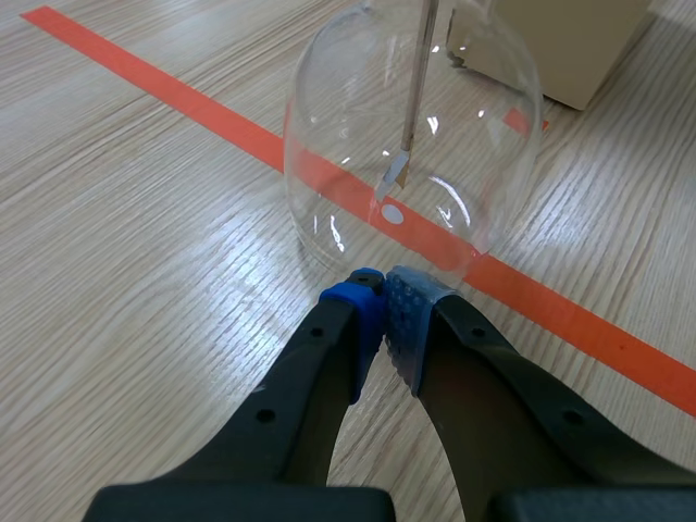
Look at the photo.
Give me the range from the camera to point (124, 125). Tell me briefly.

By my estimate, point (124, 125) is 23 cm from the camera.

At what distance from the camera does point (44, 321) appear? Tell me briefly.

Point (44, 321) appears at a camera distance of 17 cm.

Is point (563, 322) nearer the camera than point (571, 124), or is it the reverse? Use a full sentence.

Out of point (563, 322) and point (571, 124), closest to the camera is point (563, 322).

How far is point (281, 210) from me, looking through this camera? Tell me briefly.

By my estimate, point (281, 210) is 21 cm from the camera.

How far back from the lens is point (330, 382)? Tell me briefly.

Point (330, 382) lies at roughly 10 cm from the camera.

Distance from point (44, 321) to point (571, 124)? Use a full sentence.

The segment joining point (571, 124) and point (44, 321) has a length of 29 cm.

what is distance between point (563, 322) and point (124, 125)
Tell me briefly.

The distance separating point (563, 322) and point (124, 125) is roughly 24 cm.

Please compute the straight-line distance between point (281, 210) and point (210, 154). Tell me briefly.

Straight-line distance, point (281, 210) to point (210, 154): 5 cm.

